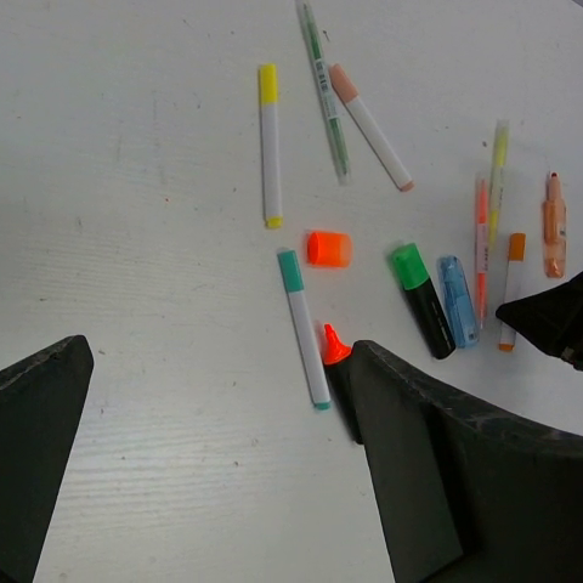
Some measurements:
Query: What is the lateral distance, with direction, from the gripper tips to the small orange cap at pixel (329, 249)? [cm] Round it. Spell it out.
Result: eight centimetres right
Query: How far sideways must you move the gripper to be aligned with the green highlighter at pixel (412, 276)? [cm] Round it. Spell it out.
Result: fifteen centimetres right
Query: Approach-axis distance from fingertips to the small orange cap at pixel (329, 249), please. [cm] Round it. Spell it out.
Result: eighteen centimetres
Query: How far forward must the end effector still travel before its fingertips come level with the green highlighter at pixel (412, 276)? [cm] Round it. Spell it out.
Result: nineteen centimetres
